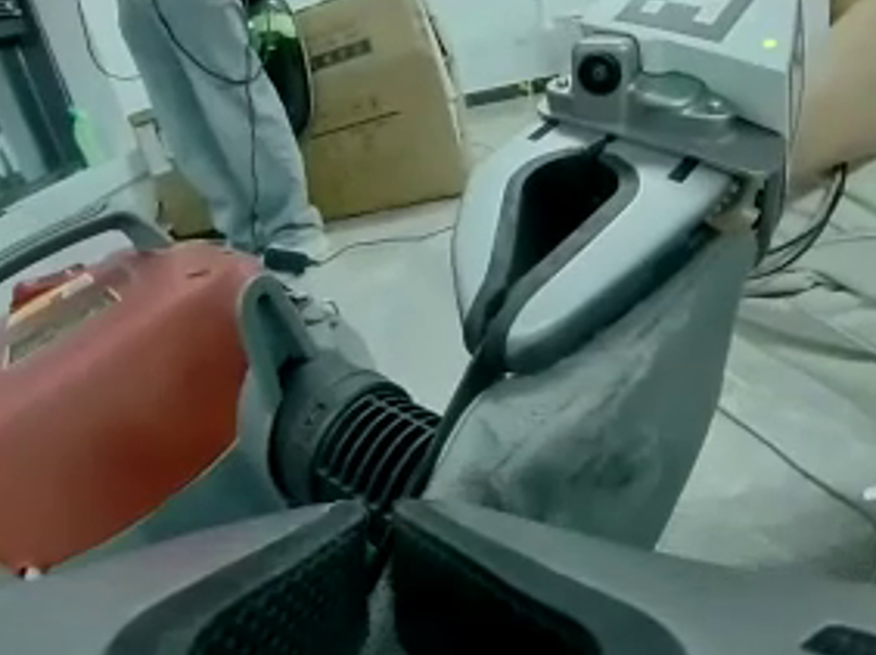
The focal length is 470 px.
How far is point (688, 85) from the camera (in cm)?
15.7
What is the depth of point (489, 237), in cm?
16.2
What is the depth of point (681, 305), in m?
0.136
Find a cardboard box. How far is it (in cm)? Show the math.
Pixel: (386, 88)
Edge pixels: (314, 107), (455, 82)
Size in pixels = sqrt((455 - 314)^2 + (107 - 82)^2) = 143 px
Real size ≈ 41.5 cm
Distance = focal length * real size / size in pixels = 470 * 41.5 / 143 = 136.4 cm
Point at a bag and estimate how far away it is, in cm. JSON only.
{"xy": [625, 380], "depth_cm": 12.7}
